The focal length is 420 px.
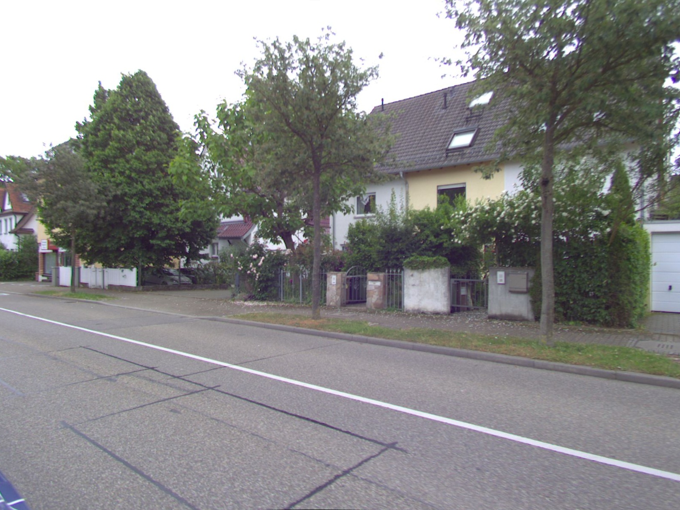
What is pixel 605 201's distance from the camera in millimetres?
9736

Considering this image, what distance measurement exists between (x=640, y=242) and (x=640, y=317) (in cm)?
148

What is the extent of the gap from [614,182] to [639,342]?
15.3 ft

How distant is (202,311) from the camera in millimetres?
12917

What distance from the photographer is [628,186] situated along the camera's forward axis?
8489 millimetres

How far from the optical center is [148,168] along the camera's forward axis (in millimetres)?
21147

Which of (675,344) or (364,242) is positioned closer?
(675,344)

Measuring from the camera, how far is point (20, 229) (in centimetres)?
4023

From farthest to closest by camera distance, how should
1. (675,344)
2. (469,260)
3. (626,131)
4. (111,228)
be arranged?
(111,228), (469,260), (626,131), (675,344)

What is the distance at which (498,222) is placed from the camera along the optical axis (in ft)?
31.6

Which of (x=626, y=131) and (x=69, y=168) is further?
(x=69, y=168)

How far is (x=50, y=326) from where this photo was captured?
979cm

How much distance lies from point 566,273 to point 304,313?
6.35 m

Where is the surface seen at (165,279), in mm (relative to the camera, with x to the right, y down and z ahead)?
(-10104, 1370, 24052)

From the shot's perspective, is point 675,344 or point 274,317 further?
point 274,317

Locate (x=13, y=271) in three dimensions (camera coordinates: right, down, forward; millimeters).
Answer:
(-31303, 1522, 39036)

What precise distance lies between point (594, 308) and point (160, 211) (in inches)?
753

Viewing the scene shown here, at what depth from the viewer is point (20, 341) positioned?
25.2ft

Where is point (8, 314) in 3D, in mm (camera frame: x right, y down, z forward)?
(-10051, 1757, 12351)

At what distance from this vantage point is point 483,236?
1025cm

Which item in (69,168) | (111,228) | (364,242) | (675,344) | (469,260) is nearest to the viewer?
(675,344)

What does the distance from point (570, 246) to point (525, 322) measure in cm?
187

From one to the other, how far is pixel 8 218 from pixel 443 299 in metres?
49.5
